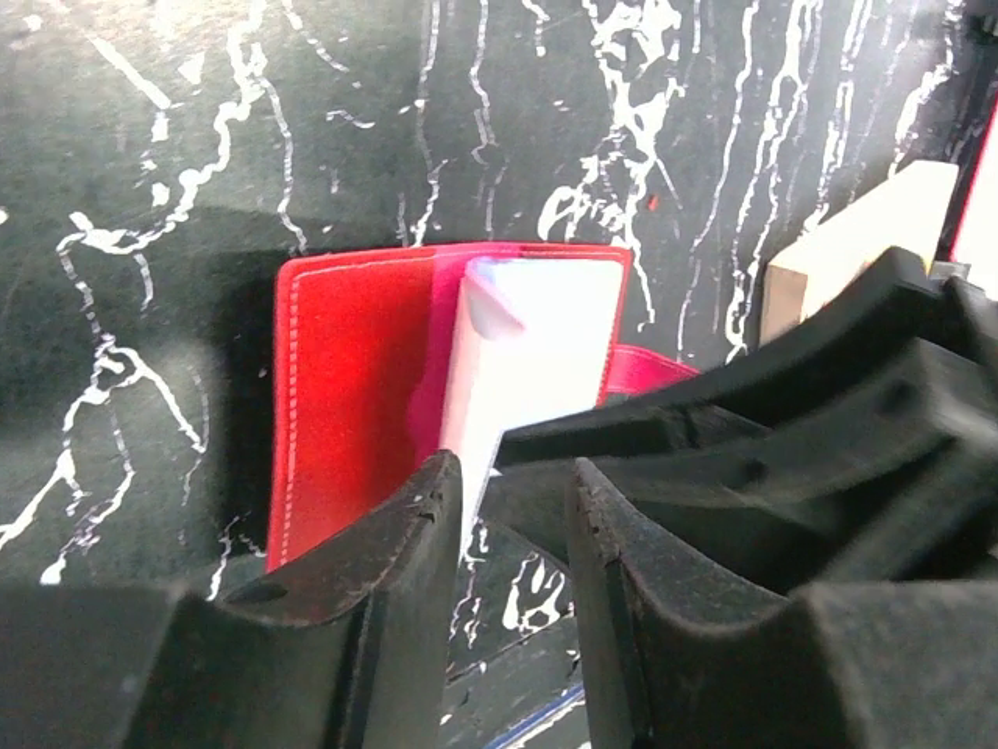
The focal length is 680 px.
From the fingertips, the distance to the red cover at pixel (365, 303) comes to 7cm.
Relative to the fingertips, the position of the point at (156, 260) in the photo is higher.
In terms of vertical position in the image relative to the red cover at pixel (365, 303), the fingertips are further down.
